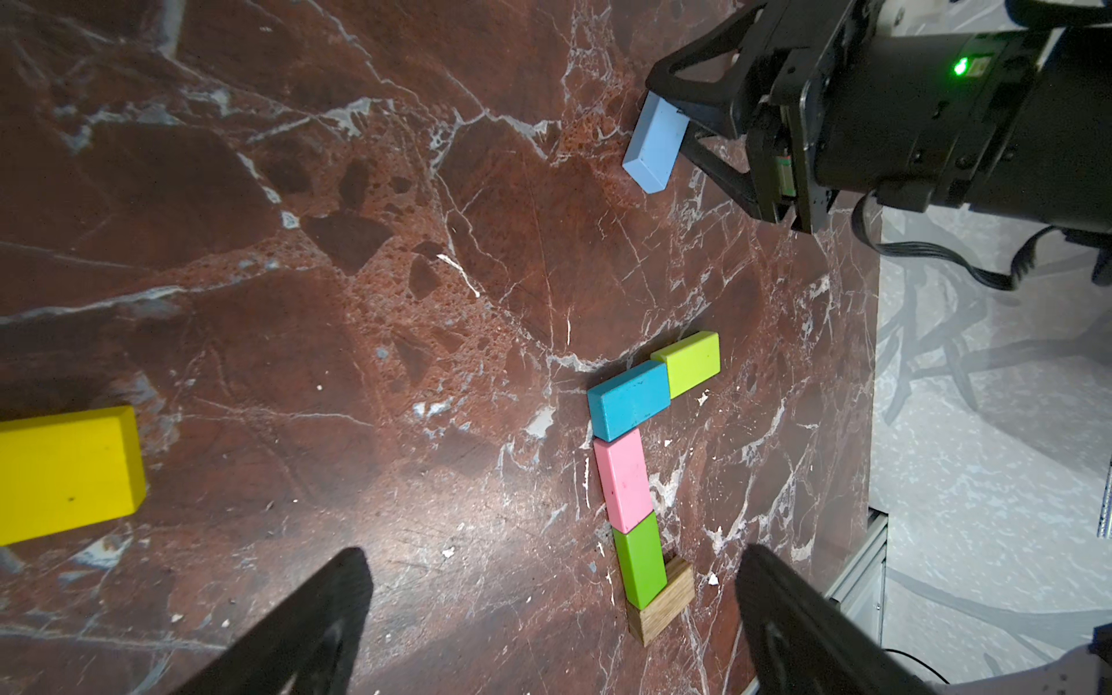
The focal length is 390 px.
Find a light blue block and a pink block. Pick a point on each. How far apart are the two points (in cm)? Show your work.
Light blue block: at (631, 397), depth ≈ 24.7 cm
Pink block: at (619, 454), depth ≈ 24.5 cm
Gap in the image plane ≈ 3.5 cm
Depth gap = 24.7 − 24.5 = 0.2 cm
Total distance = √(gap in the image plane² + depth gap²) = √(3.5² + 0.2²) = 3.5 cm
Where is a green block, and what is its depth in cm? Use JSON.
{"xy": [639, 544], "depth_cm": 26.3}
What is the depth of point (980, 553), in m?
0.564
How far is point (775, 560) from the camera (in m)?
0.085
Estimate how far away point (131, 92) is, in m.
0.123
